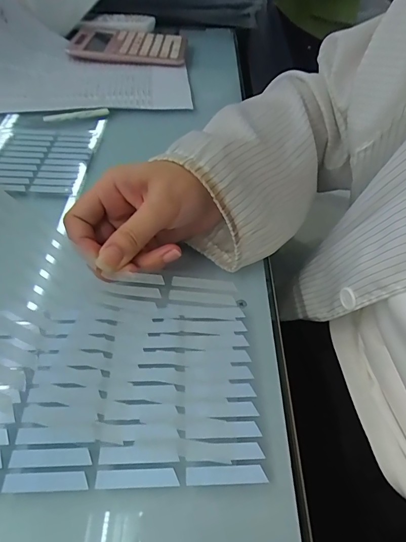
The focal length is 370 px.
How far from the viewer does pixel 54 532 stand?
0.182 m

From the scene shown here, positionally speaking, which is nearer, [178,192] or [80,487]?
[80,487]

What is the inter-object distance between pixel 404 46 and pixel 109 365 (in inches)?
11.51

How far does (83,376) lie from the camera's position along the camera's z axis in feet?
0.753

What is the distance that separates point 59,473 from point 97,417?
32 millimetres

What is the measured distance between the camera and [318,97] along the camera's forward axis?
1.161 ft

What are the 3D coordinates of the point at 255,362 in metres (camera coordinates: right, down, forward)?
(0.034, 0.060, 0.242)

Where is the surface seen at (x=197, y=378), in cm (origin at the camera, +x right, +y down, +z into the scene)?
(-0.4, 6.8, 23.5)

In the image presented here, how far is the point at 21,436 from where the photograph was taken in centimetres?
20.6

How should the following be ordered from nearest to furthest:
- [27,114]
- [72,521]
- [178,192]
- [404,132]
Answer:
[72,521], [178,192], [404,132], [27,114]

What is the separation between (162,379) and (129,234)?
0.317 feet

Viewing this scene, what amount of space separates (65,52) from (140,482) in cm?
60.6

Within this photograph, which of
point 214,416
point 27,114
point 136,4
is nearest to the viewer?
point 214,416

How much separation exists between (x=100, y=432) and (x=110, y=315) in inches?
3.25

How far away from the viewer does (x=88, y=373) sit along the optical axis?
23.0 centimetres

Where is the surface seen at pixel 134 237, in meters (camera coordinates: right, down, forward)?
(-0.046, -0.022, 0.248)

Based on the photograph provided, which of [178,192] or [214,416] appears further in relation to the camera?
[178,192]

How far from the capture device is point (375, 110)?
283 millimetres

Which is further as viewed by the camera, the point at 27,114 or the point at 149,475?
the point at 27,114

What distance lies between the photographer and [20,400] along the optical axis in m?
0.217

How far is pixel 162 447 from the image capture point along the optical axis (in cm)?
20.5

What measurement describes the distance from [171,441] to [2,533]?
0.295 ft

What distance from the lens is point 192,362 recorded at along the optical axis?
242 mm
